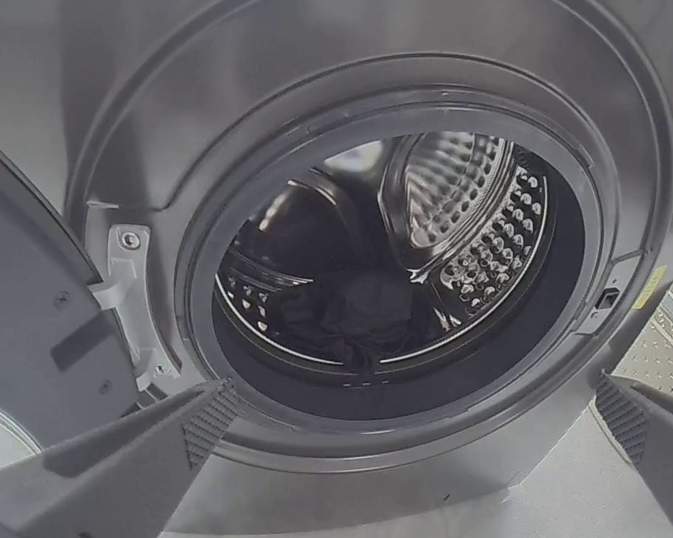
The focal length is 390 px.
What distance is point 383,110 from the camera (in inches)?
6.87

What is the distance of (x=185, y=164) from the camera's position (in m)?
0.19

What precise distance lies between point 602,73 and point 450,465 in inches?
18.66

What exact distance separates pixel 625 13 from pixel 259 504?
0.59 meters

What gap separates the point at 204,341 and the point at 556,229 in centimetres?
28.5

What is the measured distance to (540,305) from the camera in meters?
0.34

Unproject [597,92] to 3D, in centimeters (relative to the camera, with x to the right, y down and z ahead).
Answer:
(15.6, -10.2, 17.9)

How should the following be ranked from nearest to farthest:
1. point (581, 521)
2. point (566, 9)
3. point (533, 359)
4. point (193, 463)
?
point (193, 463) → point (566, 9) → point (533, 359) → point (581, 521)

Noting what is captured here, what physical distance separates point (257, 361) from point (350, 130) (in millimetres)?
234

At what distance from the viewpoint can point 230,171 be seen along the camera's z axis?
0.627ft

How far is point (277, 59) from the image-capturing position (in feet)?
0.52

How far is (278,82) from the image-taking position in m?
0.17

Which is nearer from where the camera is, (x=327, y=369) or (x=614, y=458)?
(x=327, y=369)

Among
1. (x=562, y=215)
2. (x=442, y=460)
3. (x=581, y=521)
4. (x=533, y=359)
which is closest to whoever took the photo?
(x=562, y=215)

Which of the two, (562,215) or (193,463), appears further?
(562,215)

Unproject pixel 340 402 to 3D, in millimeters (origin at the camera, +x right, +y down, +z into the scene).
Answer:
(2, 132, 382)

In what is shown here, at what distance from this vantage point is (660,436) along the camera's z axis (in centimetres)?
6.3

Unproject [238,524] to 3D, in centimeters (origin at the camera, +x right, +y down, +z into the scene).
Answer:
(-14.3, 35.4, 50.0)

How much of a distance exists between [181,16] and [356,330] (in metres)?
0.35

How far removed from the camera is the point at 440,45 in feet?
0.52

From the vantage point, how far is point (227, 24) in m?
0.14

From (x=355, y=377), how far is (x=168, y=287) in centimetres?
23.6
